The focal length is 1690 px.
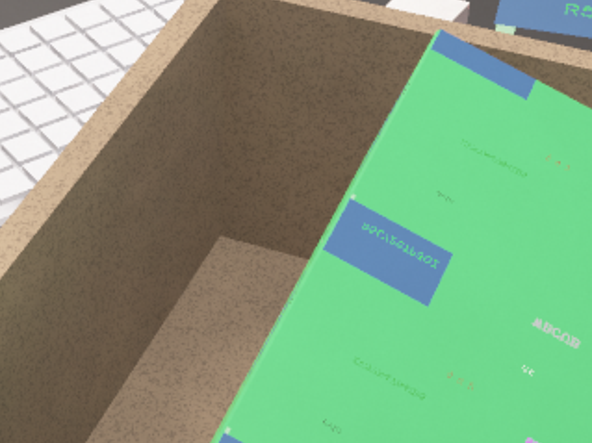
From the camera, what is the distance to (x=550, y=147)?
1.468ft

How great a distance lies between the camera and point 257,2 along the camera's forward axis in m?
0.627

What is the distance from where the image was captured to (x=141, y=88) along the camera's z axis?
57.5 cm

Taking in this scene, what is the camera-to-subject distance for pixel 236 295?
672 mm

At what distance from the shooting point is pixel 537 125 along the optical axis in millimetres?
451
